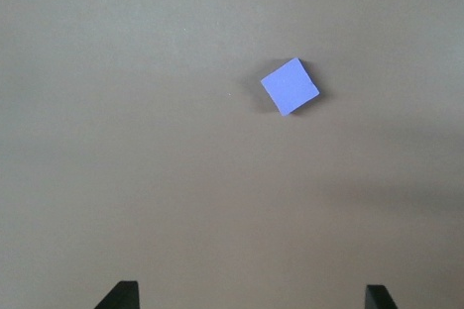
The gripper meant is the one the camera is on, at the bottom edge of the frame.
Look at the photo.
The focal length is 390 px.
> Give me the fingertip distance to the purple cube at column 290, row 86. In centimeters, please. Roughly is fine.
Estimated at 39 cm.
